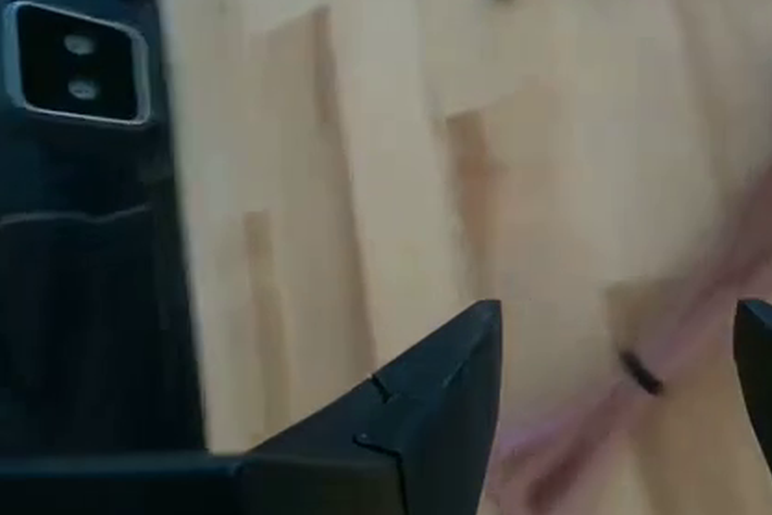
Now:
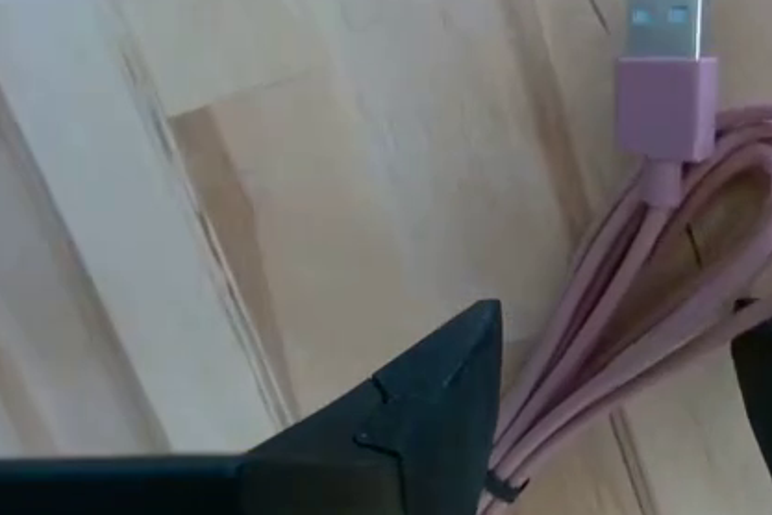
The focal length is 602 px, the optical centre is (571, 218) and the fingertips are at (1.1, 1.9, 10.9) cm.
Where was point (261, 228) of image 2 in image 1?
[496, 190]
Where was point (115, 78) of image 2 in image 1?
[418, 94]
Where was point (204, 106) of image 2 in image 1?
[475, 109]
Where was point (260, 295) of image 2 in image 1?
[482, 236]
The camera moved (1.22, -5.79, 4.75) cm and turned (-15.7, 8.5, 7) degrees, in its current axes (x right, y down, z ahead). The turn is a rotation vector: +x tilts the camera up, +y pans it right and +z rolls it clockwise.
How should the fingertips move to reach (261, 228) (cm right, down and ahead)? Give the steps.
Same point in image 1: (496, 190)
Lens distortion: small
Without the rotation = (496, 190) rotated by (15.7, -8.5, -7) degrees = (382, 31)
Parallax in y = 31 - 228 = -197 px
Pixels from centre = 31 - 218 = -187 px
Depth = (focal length · move down - pixels from centre · move ahead) / parallax = (602 · (-5.79) - (-187) · 4.75) / (-197) = (-3485.58 - (-888.25)) / (-197) = -2597.33 / (-197) = 13.2 cm
Right of the camera = (x - centre x) · depth / focal length = (261 - 571) · 13.2 / 602 = -6.8 cm
Down from the camera = (y - centre y) · depth / focal length = (228 - 218) · 13.2 / 602 = 0.2 cm
From the fingertips = (right, down, depth) - fingertips = (-6.8, 0.2, 13.2) - (1.1, 1.9, 10.9) = (-7.9, -1.7, 2.3) cm
Would the fingertips close on that exact spot? no
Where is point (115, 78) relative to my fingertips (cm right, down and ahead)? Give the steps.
Same point in image 1: (418, 94)
Lens distortion: small
Without the rotation = (418, 94) rotated by (15.7, -8.5, -7) degrees = (269, -76)
Parallax in x = 269 - 115 = 154 px
Pixels from centre = 269 - 571 = -302 px
Depth = (focal length · move right - pixels from centre · move ahead) / parallax = (602 · 1.22 - (-302) · 4.75) / 154 = (734.44 - (-1434.5)) / 154 = 2168.94 / 154 = 14.1 cm
Right of the camera ≈ -10.9 cm
Down from the camera ≈ -3.3 cm
From the fingertips = (right, down, depth) - fingertips = (-10.9, -3.3, 14.1) - (1.1, 1.9, 10.9) = (-12.0, -5.2, 3.2) cm
Would the fingertips close on that exact spot? no
